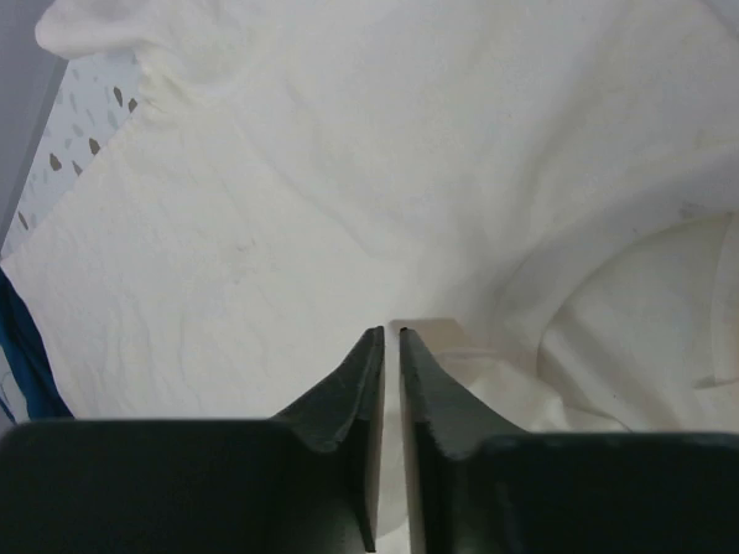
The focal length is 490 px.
the cloth seen at (350, 154) depth: 22.1 centimetres
the cloth seen at (350, 154) side relative to gripper (left/right): Left
